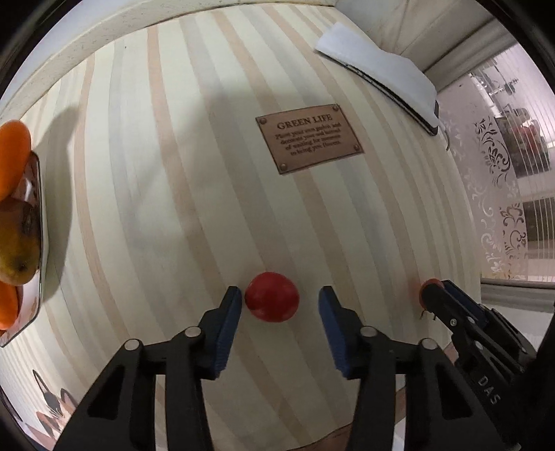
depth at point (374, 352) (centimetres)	6.3
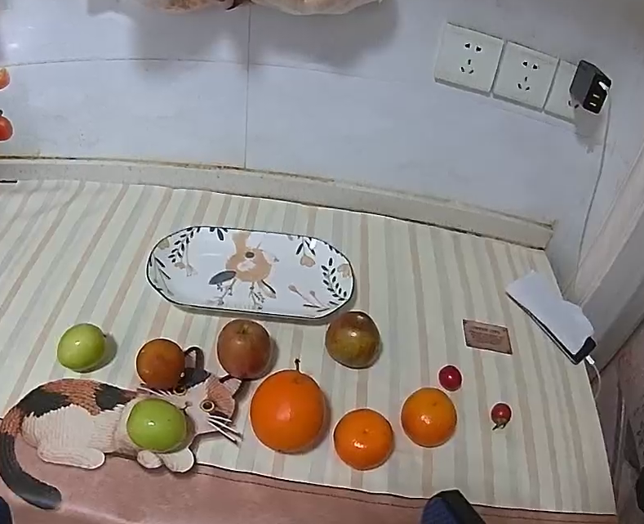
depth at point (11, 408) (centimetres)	47.0
